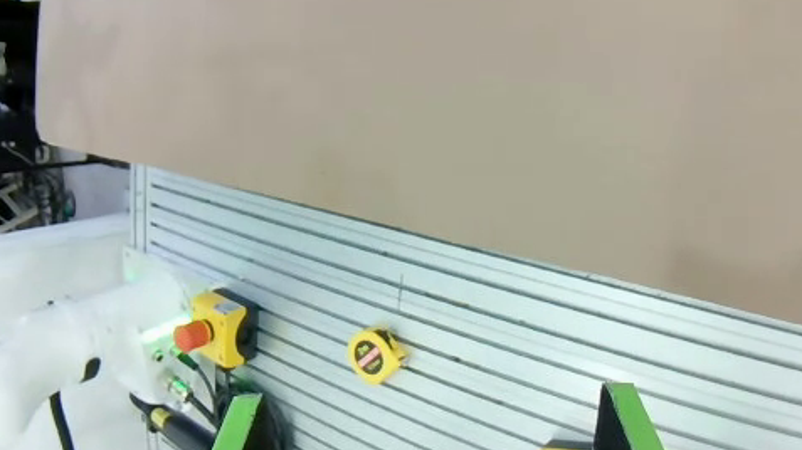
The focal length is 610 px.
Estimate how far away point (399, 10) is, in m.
0.433
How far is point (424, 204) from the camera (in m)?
0.449
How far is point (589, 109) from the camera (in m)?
0.372
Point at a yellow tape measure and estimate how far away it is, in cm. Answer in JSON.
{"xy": [375, 350], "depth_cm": 65.1}
